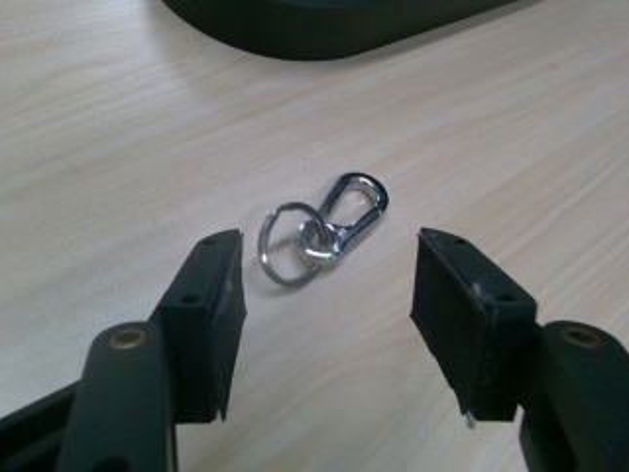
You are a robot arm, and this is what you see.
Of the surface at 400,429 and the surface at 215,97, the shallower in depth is the surface at 400,429.
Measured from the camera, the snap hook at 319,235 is 16.1 cm away.
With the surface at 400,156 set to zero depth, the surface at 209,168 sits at -2.7 cm.
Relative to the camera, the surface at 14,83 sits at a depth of 16.1 cm.
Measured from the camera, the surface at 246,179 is 16.9 cm away.
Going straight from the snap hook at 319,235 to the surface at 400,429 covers 7.2 cm.
